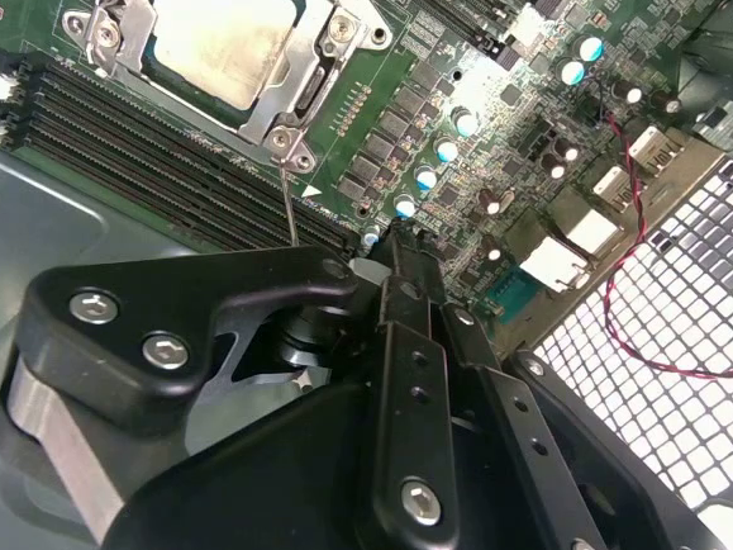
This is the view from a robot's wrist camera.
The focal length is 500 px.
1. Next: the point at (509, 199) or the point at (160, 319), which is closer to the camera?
the point at (160, 319)
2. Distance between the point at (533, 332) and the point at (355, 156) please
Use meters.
around 0.104m
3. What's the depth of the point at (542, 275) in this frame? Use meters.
around 0.198m
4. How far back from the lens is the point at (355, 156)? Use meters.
around 0.204m
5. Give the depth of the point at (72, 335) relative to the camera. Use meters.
around 0.065m
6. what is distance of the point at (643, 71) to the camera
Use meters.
around 0.186m
